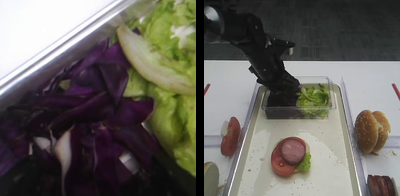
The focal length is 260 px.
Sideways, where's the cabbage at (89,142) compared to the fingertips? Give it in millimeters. 4 millimeters left
